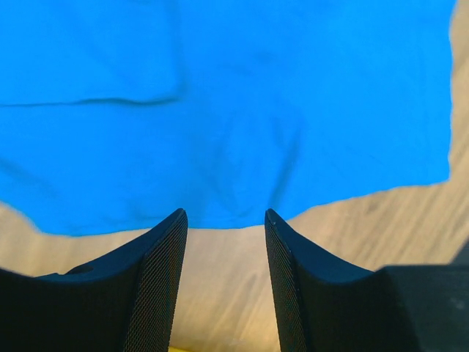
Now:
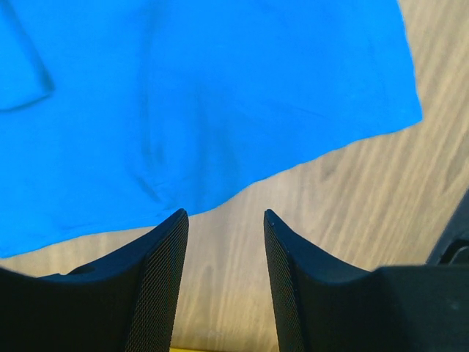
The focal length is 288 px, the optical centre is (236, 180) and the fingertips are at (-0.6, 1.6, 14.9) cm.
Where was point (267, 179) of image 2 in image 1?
[324, 205]
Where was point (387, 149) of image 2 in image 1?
[418, 198]
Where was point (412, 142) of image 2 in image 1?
[436, 197]
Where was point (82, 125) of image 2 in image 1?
[192, 129]
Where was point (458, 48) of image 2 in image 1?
out of view
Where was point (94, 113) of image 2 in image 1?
[205, 121]
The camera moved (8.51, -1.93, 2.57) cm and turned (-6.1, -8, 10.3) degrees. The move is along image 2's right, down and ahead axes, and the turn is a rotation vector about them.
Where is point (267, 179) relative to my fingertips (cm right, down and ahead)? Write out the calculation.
In image 1: (324, 205)
Lens distortion: small
With the camera's turn undone = (324, 205) rotated by (6.1, 8, -10.3) degrees = (370, 154)
Parallax in x = 370 - 267 = 103 px
Pixels from centre = 370 - 236 = 134 px
Depth = (focal length * move right - pixels from centre * move ahead) / parallax = (288 * 8.51 - 134 * 2.57) / 103 = (2450.88 - 344.38) / 103 = 2106.5 / 103 = 20.5 cm
Right of the camera = (x - centre x) * depth / focal length = (267 - 236) * 20.5 / 288 = 2.2 cm
Down from the camera = (y - centre y) * depth / focal length = (179 - 180) * 20.5 / 288 = -0.1 cm
Offset = (right, down, depth) - fingertips = (2.2, -0.1, 20.5) - (-0.6, 1.6, 14.9) = (2.8, -1.7, 5.6) cm
Between the fingers? no
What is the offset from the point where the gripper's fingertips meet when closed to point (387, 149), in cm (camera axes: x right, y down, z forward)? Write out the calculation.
In image 1: (418, 198)
Lens distortion: small
With the camera's turn undone = (418, 198) rotated by (6.1, 8, -10.3) degrees = (479, 127)
Parallax in x = 479 - 387 = 92 px
Pixels from centre = 479 - 236 = 243 px
Depth = (focal length * move right - pixels from centre * move ahead) / parallax = (288 * 8.51 - 243 * 2.57) / 92 = (2450.88 - 624.51) / 92 = 1826.37 / 92 = 19.9 cm
Right of the camera = (x - centre x) * depth / focal length = (387 - 236) * 19.9 / 288 = 10.4 cm
Down from the camera = (y - centre y) * depth / focal length = (149 - 180) * 19.9 / 288 = -2.1 cm
Offset = (right, down, depth) - fingertips = (10.4, -2.1, 19.9) - (-0.6, 1.6, 14.9) = (11.0, -3.7, 5.0) cm
Between the fingers? no
